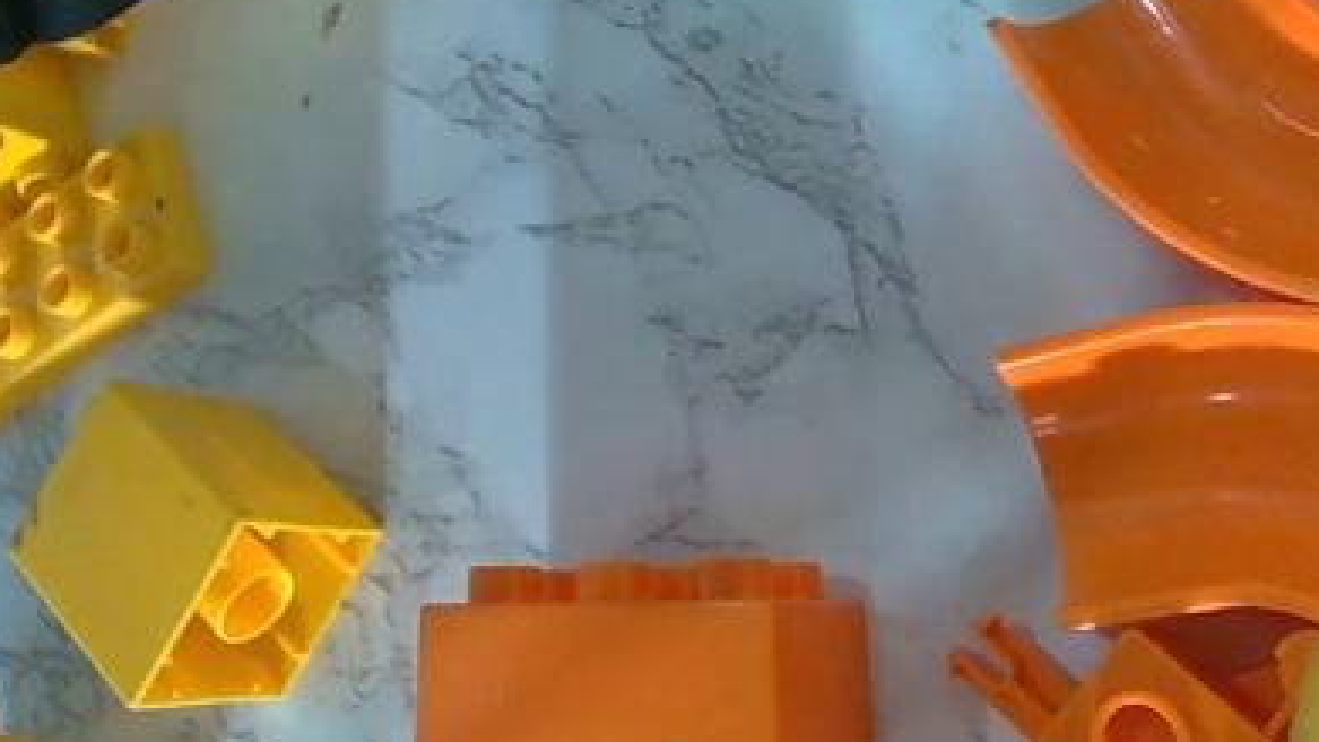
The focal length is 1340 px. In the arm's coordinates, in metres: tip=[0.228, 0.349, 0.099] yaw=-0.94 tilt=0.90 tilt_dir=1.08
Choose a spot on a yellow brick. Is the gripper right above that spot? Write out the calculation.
Yellow brick: at (184, 540)
Going straight down, the gripper lands at: (964, 686)
Offset right in the picture ≈ -0.102 m
Offset up in the picture ≈ 0.019 m
Picture right, in the arm's axes = (cos(yaw), sin(yaw)) = (cos(-0.94), sin(-0.94)) = (0.590, -0.808)
Picture up, in the arm's axes = (-sin(yaw), cos(yaw)) = (0.808, 0.590)
Move = offset right * picture right + offset up * picture up = -0.102 * (0.590, -0.808) + 0.019 * (0.808, 0.590) = (-0.045, 0.094) m
Target = tip + move = (0.228, 0.349) + (-0.045, 0.094) = (0.183, 0.443) m
Distance to move = sqrt((-0.045)^2 + 0.094^2) = 0.104 m
Lined up (within 0.02 m)? 0.104 >= 0.02, so no
